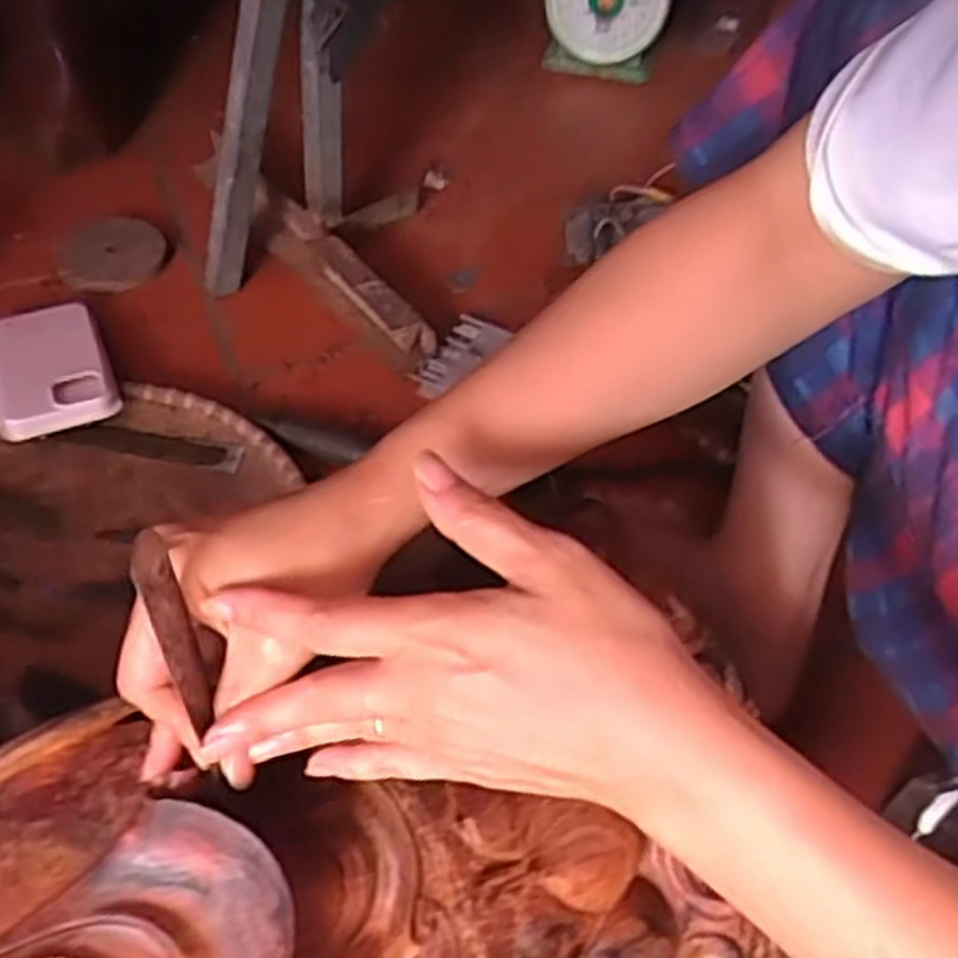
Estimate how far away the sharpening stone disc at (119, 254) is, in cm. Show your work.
Opposite edges: (56, 253), (168, 253)
True size ≈ 10.4 cm
Size in the image = 168 - 56 = 112 px
Focal length ≈ 970 px
Distance = focal length · true size / size in the image = 970 · 10.4 / 112 = 90.1 cm
